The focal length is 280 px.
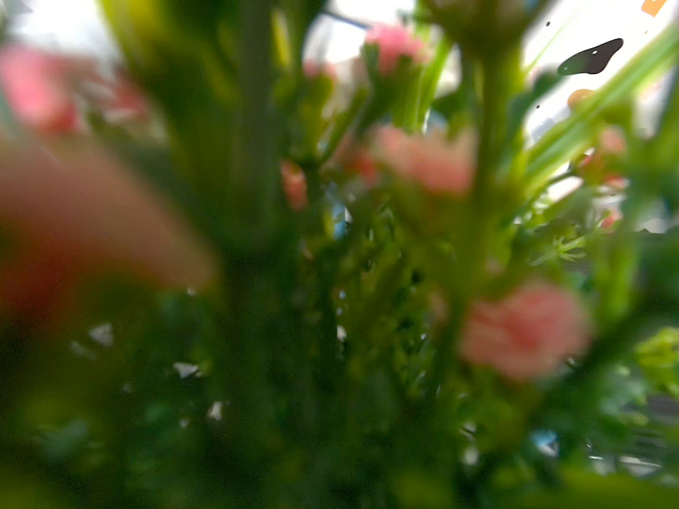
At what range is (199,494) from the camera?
0.178 ft

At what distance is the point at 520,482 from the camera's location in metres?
0.063

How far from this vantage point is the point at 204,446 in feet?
0.181

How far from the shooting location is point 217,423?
5.6 centimetres
